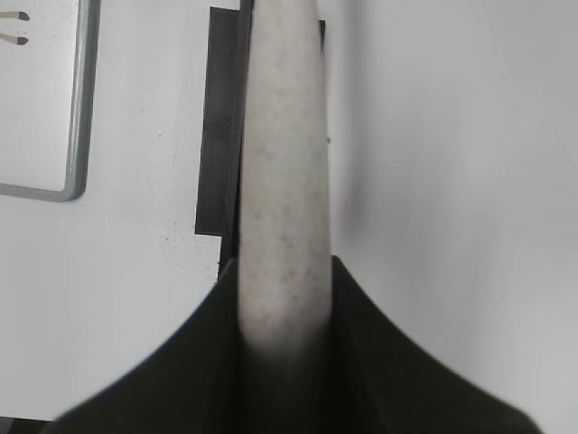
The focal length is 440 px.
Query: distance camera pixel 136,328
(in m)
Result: 0.338 metres
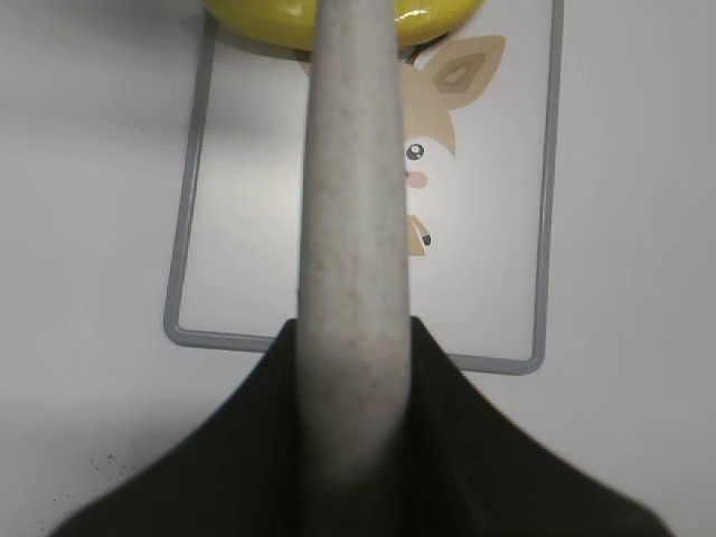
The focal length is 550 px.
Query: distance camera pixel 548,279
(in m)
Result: 0.341 metres
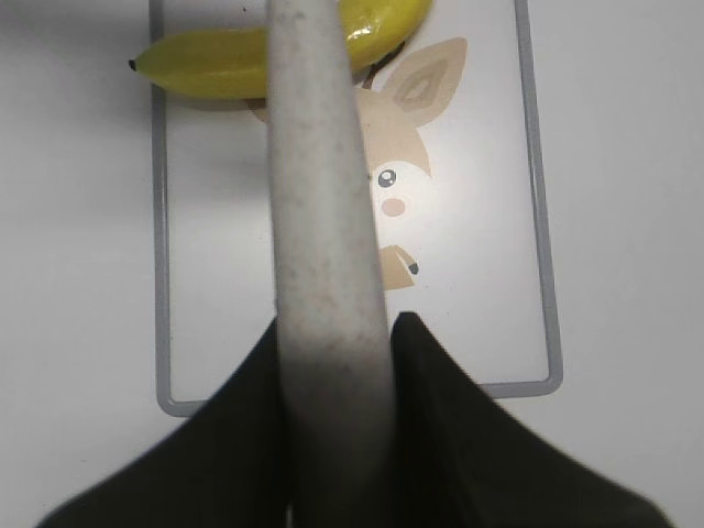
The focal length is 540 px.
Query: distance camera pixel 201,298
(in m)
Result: 0.304 metres
